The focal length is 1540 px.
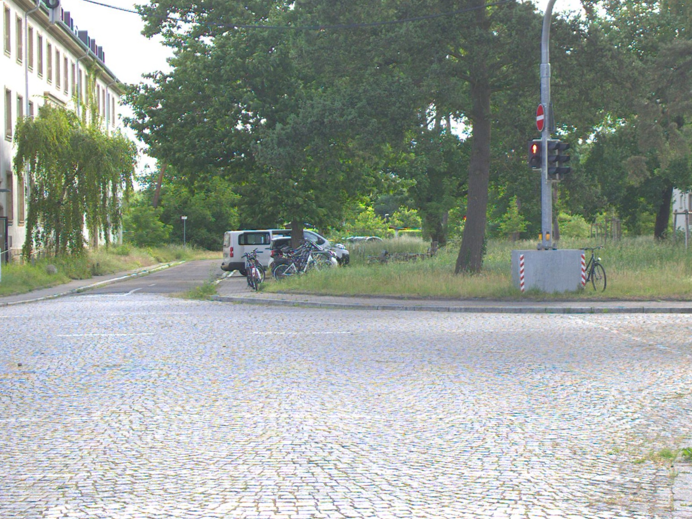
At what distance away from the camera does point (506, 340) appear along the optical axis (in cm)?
2161

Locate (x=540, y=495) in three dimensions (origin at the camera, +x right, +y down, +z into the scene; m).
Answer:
(1.15, 1.38, 9.04)

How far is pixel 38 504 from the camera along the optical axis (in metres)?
8.72

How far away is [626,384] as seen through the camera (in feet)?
51.1

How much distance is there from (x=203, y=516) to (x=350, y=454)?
7.53 ft

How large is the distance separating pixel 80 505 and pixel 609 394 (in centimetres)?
715

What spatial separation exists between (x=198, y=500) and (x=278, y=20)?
146 feet

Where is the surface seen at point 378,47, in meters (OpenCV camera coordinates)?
(0.83, -5.45, 39.72)

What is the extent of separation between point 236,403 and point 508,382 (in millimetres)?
3294

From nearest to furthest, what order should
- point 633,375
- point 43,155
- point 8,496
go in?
point 8,496 < point 633,375 < point 43,155

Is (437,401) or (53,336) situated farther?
(53,336)

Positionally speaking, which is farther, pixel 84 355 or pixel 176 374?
pixel 84 355

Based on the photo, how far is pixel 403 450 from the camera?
10.8 m

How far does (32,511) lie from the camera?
335 inches

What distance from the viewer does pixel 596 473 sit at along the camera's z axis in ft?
32.6

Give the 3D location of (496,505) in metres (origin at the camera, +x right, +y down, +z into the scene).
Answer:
(0.85, 1.38, 8.68)

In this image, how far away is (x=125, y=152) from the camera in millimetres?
63324

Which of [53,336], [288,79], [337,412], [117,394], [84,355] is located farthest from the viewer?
[288,79]

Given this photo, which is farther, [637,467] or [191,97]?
[191,97]

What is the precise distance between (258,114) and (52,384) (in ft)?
119

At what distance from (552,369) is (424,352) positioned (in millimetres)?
2658

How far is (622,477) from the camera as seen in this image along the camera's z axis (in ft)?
32.6

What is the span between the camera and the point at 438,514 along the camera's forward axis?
27.6ft
